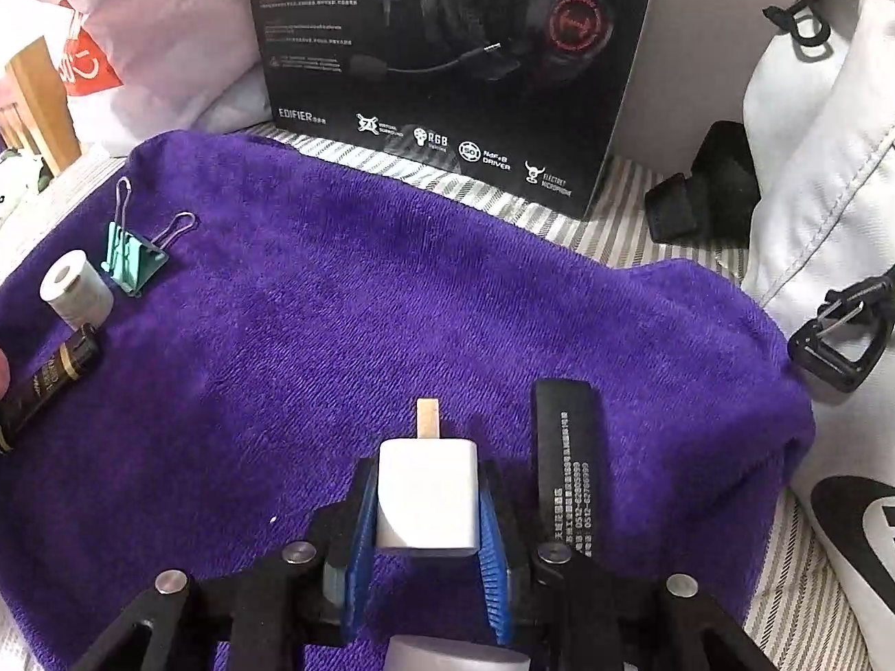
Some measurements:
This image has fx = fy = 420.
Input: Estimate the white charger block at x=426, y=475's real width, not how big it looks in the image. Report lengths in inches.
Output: It measures about 1.0 inches.
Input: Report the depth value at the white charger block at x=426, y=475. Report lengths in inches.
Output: Looks like 4.1 inches.
